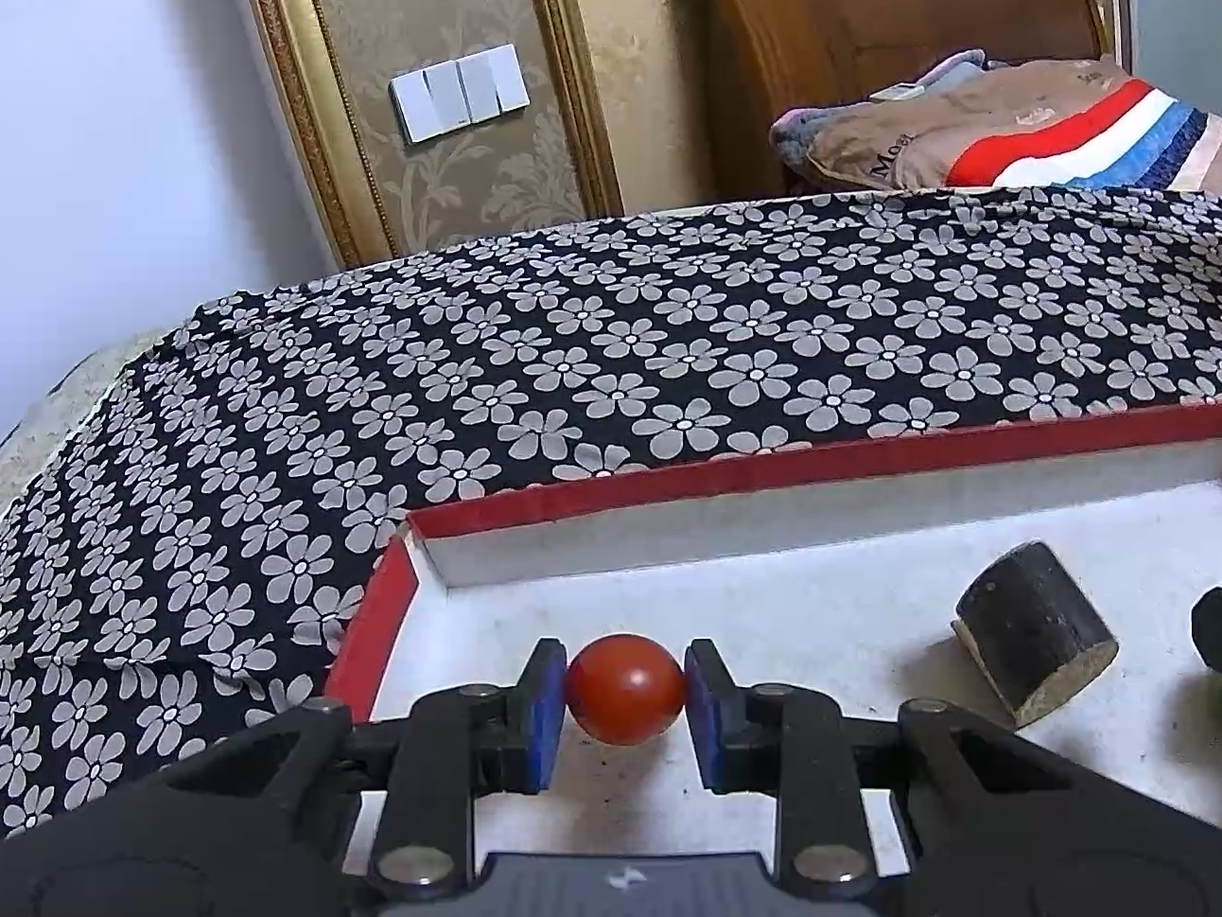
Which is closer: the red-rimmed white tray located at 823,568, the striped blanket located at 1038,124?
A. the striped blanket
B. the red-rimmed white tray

B.

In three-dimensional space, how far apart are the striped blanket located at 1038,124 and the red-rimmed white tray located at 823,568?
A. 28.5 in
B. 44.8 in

B.

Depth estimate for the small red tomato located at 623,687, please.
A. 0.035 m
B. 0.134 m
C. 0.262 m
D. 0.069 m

B.

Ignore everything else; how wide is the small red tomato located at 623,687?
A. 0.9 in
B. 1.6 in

A.

